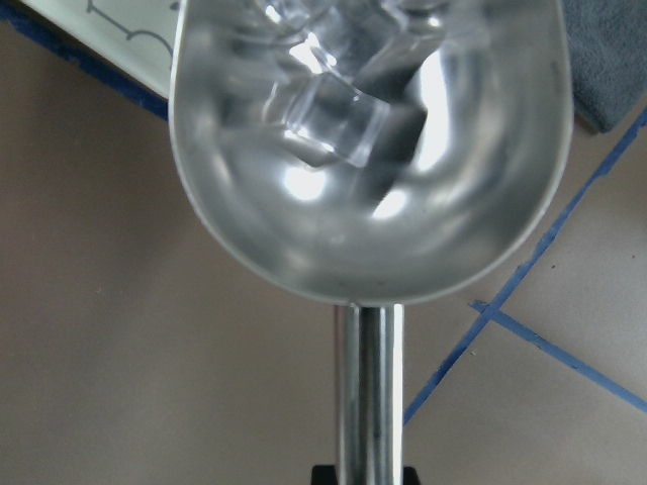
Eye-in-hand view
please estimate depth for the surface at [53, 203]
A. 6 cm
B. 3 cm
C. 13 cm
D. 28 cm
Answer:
D. 28 cm
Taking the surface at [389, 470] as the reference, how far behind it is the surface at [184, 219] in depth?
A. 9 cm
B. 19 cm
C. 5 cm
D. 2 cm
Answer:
B. 19 cm
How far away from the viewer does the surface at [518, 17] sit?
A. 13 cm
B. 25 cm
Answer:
A. 13 cm
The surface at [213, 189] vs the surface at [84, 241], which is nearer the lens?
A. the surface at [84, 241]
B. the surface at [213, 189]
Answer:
B. the surface at [213, 189]
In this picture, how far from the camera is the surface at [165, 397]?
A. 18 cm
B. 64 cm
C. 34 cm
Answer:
C. 34 cm
